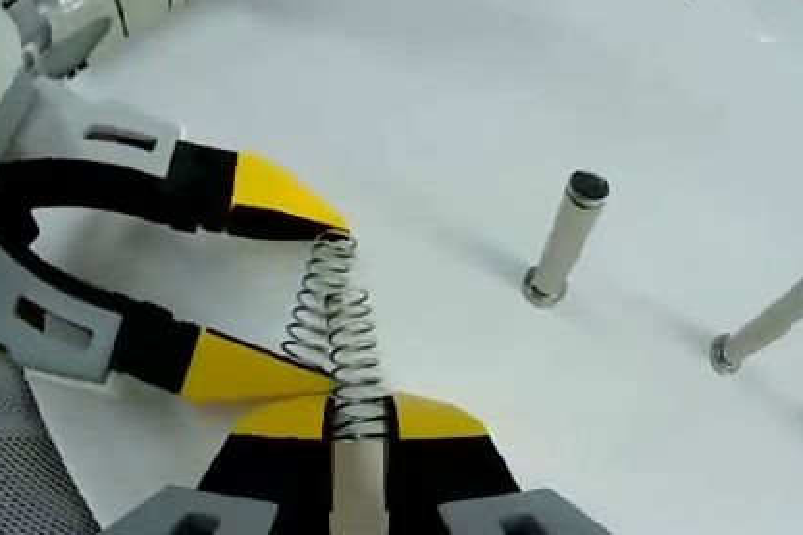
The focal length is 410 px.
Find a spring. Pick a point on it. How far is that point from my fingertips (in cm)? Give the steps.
Where the fingertips would meet: at (357, 404), depth ≈ 12.5 cm
Spring: at (332, 331), depth ≈ 14.1 cm
Ahead = object depth − fingertip depth = 14.1 − 12.5 = 1.6 cm
Right of the fingertips ≈ -0.9 cm
Down from the fingertips ≈ -2.1 cm
Distance = √(ahead² + right² + down²) = √(1.6² + (-0.9)² + (-2.1)²) = 2.8 cm
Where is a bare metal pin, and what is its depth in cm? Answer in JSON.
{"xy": [545, 283], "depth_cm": 12.5}
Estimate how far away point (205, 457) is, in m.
0.12
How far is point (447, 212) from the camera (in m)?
0.16
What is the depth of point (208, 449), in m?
0.12
